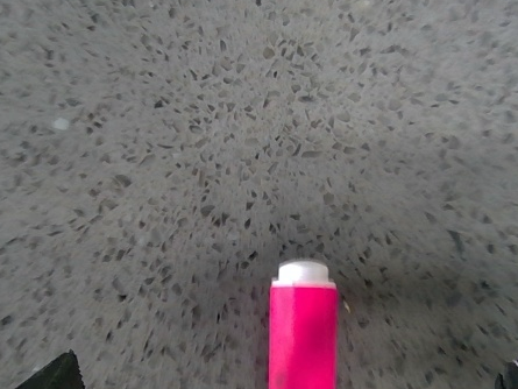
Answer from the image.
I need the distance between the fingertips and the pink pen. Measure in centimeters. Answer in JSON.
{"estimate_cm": 2.0}

